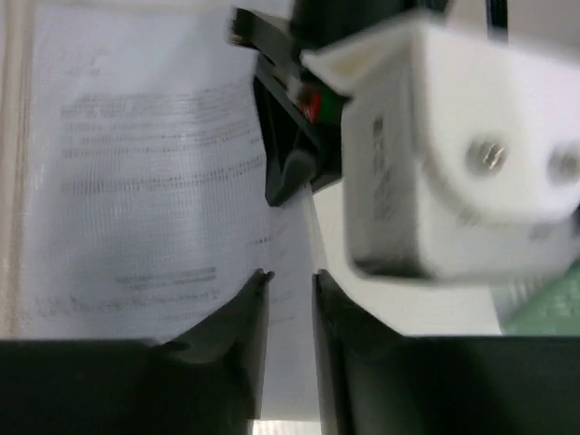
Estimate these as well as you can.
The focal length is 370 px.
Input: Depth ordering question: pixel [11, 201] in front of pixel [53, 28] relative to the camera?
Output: yes
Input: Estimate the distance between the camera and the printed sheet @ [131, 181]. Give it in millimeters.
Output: 261 mm or so.
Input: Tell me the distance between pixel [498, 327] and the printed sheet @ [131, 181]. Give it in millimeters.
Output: That's roughly 312 mm.
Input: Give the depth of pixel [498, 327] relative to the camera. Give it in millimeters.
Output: Its depth is about 303 mm.
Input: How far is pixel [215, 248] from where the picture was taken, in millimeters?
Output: About 264 mm from the camera.
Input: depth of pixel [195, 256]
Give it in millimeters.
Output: Somewhere near 258 mm.
